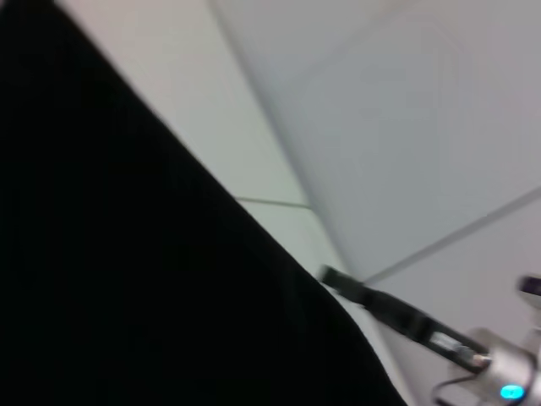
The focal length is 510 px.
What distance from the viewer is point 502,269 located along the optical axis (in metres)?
0.75

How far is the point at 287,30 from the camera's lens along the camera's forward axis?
2.948 feet

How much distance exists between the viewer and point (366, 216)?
83.7 centimetres

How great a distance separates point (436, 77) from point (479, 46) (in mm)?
71

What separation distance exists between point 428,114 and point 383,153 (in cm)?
8.8

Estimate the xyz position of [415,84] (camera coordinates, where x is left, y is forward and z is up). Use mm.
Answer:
(-233, 802, 189)

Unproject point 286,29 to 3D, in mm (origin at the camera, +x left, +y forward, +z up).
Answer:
(-37, 900, 308)

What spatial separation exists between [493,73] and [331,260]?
0.37 m

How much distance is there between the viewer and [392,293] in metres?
0.82

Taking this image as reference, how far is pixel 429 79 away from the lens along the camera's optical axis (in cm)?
79.2

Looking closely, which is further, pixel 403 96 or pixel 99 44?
pixel 403 96

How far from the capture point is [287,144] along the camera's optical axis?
0.90 meters

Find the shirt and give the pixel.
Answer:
[128,279]

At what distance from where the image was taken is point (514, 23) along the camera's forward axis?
74.0cm

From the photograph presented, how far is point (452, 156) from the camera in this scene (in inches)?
30.59

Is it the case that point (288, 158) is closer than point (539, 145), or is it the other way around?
point (539, 145)

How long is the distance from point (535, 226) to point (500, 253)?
0.197 feet
